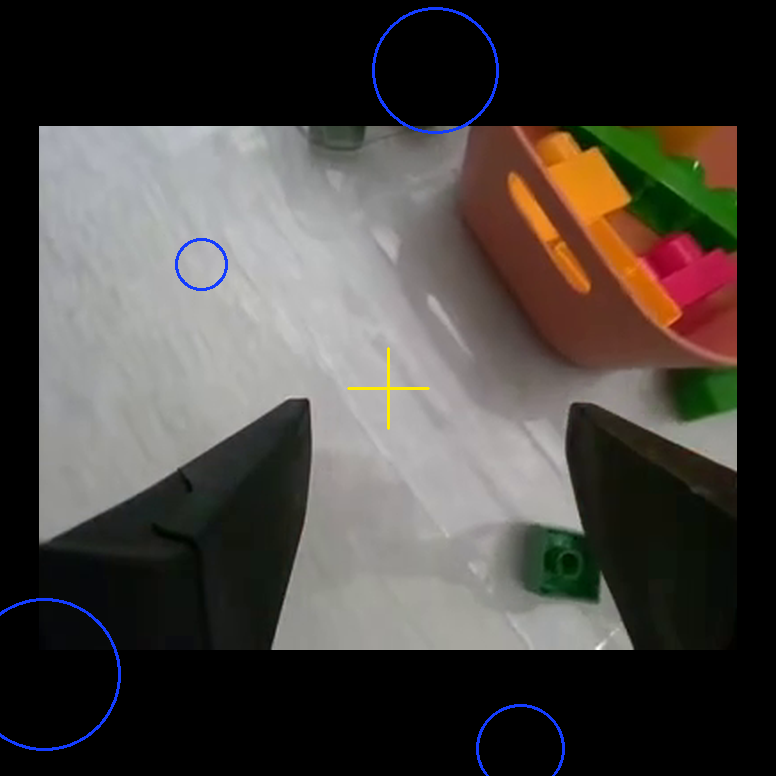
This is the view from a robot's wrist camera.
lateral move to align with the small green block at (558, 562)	Right by 72 millimeters.
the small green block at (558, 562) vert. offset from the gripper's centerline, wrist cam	Down by 154 millimeters.
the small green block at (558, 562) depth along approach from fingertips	134 millimeters.
